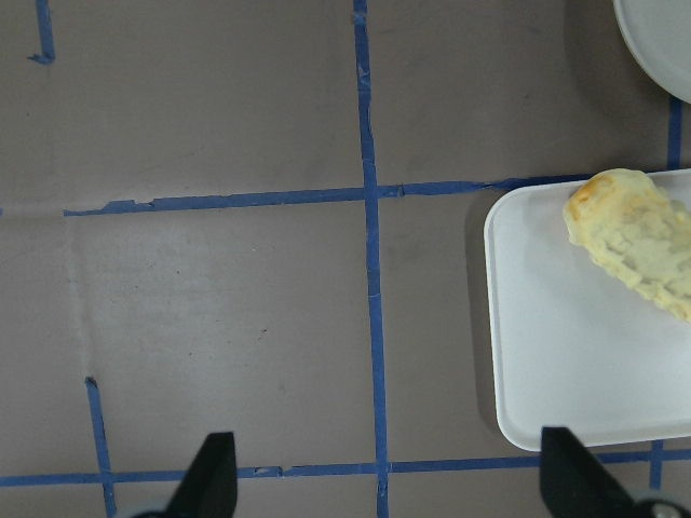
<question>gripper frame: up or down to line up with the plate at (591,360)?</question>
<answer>Down.</answer>
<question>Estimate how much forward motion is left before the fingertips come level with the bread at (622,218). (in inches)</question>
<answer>7.8 inches.</answer>
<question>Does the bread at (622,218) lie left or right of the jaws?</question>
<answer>Right.</answer>
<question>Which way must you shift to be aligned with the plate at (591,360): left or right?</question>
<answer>Right.</answer>
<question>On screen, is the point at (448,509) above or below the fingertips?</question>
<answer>Below.</answer>
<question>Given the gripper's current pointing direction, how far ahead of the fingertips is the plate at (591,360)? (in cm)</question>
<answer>25.1 centimetres.</answer>
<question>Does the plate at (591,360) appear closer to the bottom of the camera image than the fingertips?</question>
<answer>No.</answer>
